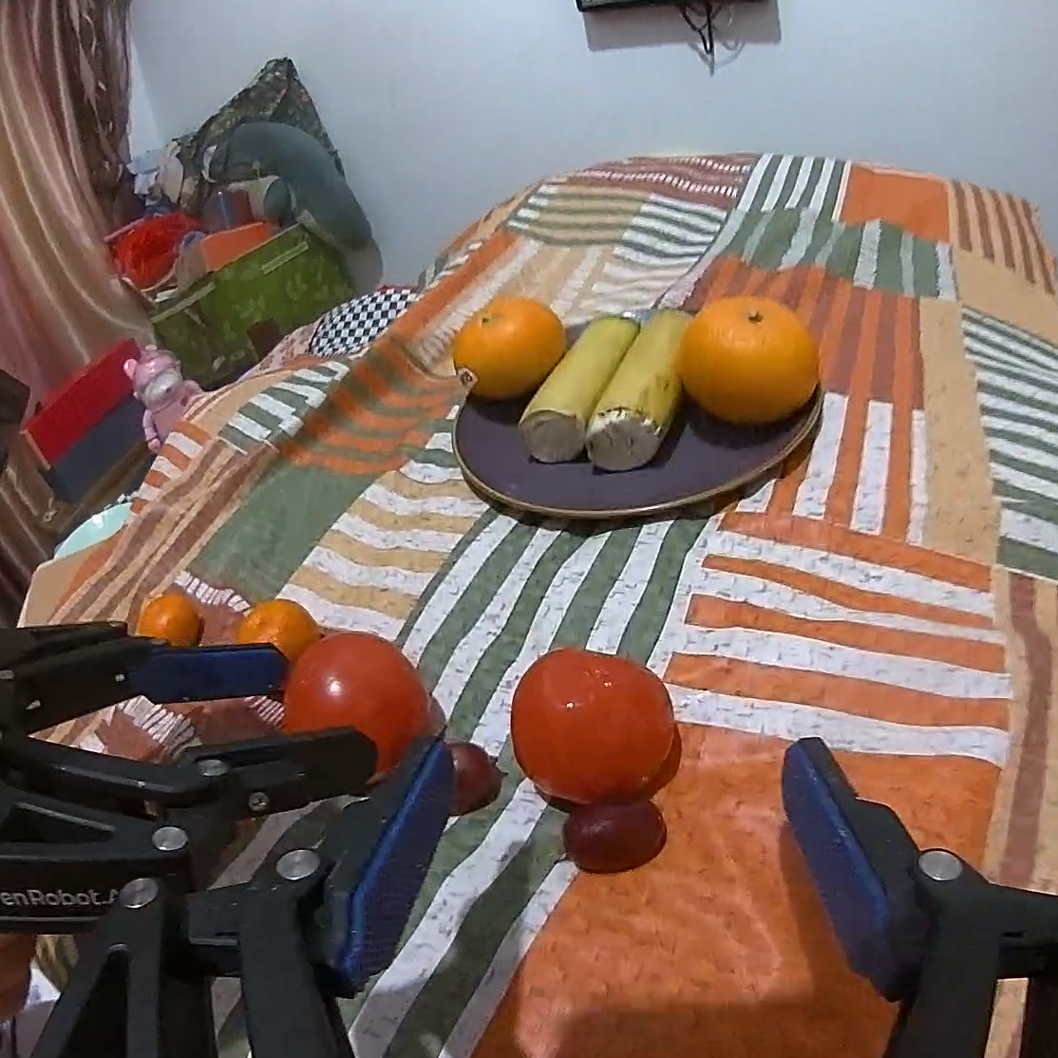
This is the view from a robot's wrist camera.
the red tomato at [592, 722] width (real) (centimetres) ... 4.4
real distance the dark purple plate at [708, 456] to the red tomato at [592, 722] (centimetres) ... 16.6
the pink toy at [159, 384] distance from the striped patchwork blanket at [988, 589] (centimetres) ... 109.2
